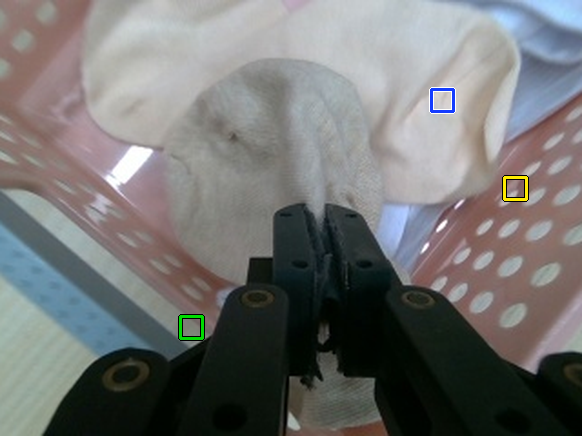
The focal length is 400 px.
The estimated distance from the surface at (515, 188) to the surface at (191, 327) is 15.5cm.
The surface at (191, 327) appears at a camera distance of 18.3cm.
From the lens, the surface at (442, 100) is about 16.3cm away.
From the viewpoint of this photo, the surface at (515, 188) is 16.5cm away.
